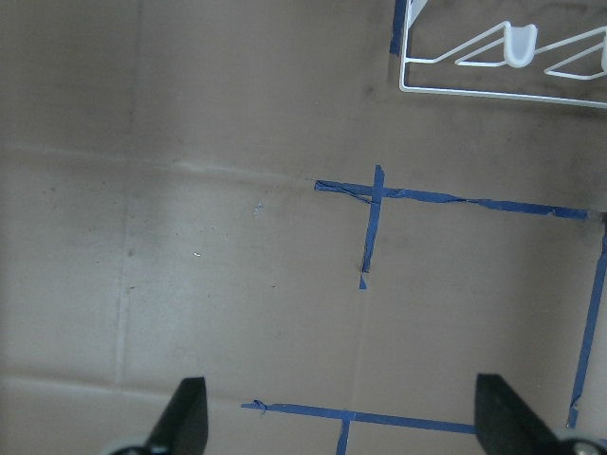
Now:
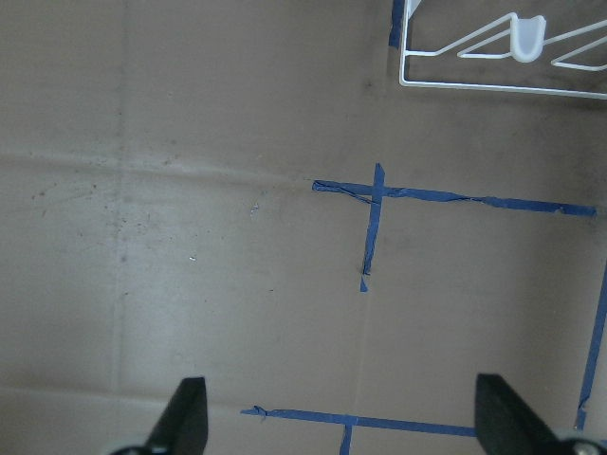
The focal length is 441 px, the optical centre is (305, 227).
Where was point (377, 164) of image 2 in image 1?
[378, 166]
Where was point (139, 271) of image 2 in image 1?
[145, 266]
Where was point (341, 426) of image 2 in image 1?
[339, 421]
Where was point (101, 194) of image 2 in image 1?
[110, 191]
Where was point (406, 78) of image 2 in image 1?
[406, 84]
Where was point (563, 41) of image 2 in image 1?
[555, 49]
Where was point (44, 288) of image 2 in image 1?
[51, 281]
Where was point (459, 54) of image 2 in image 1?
[456, 62]
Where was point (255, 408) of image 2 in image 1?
[255, 402]
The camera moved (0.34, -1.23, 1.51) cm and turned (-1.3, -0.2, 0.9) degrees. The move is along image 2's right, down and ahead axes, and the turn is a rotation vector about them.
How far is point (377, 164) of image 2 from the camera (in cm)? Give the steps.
In image 1: (378, 166)
Lens distortion: small
With the camera's turn undone = (378, 166) rotated by (1.3, 0.2, -0.9) degrees = (379, 155)
Shift in y = 155 - 164 = -9 px, too small to triangulate
Depth ≈ 43.0 cm
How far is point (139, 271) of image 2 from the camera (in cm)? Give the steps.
In image 1: (145, 266)
Lens distortion: small
With the camera's turn undone = (145, 266) rotated by (1.3, 0.2, -0.9) degrees = (148, 258)
Shift in y = 258 - 271 = -13 px
Pixels from centre = 258 - 227 = 31 px
Depth = (focal length * move down - pixels from centre * move ahead) / shift = (441 * (-1.23) - 31 * 1.51) / (-13) = (-542.43 - 46.81) / (-13) = -589.24 / (-13) = 45.3 cm
